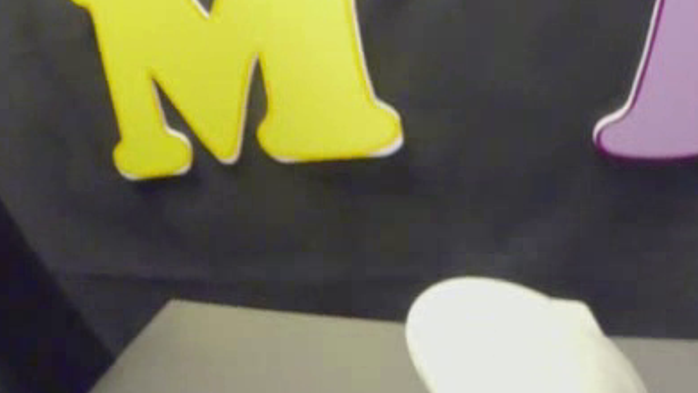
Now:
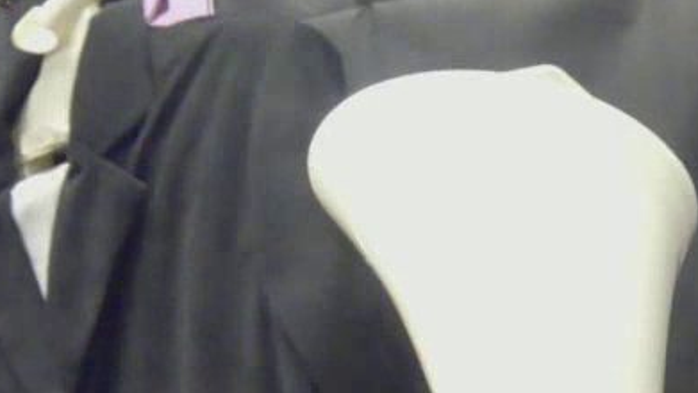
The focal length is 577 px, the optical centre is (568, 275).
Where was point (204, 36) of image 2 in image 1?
moved
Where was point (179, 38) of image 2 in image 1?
moved
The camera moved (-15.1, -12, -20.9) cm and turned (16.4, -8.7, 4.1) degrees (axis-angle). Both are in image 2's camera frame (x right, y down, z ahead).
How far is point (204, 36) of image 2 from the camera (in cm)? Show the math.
Match in image 1: it moved, so can't triangulate
Depth by eye ≈ 19.3 cm
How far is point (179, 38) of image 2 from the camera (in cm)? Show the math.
Match in image 1: it moved, so can't triangulate
Depth by eye ≈ 19.6 cm
